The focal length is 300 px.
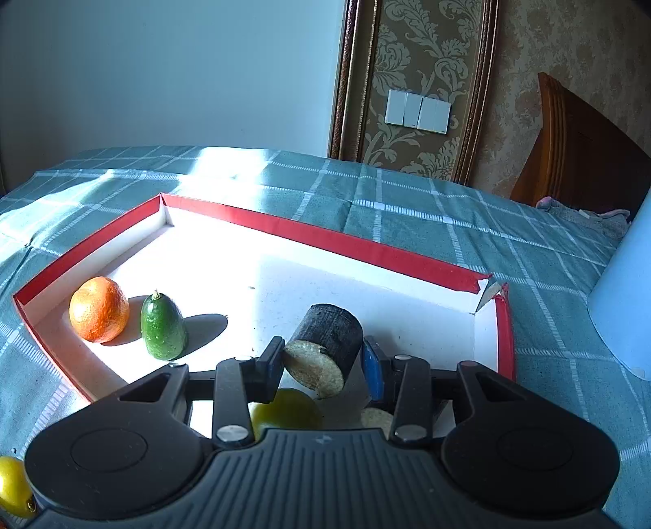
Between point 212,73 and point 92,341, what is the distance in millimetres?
727

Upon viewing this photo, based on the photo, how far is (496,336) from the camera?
0.172 metres

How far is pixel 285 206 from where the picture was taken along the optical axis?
1.131 ft

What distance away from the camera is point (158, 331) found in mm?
151

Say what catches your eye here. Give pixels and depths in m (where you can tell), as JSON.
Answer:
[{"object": "yellow-green fruit", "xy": [12, 490]}, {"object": "pale blue kettle", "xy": [627, 301]}, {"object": "red tray", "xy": [334, 238], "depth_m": 0.234}, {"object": "green tomato", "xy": [285, 411], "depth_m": 0.118}, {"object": "small avocado", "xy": [163, 328], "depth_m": 0.152}]

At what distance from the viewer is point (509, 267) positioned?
0.957 ft

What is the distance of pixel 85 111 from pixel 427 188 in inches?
37.49

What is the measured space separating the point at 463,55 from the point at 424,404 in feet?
2.767

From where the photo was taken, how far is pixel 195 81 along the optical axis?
62.2 centimetres

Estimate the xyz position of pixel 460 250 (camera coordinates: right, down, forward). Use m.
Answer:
(0.149, -0.022, 0.305)

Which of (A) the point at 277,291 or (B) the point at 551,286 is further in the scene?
(B) the point at 551,286

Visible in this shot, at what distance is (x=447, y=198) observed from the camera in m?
0.433

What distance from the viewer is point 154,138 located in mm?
701

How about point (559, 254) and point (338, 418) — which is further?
point (559, 254)

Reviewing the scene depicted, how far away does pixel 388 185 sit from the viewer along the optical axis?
439 mm

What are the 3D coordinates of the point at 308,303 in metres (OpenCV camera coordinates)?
(-0.010, 0.023, 0.214)

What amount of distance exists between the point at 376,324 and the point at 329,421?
3.12 inches

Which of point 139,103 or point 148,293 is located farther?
point 139,103
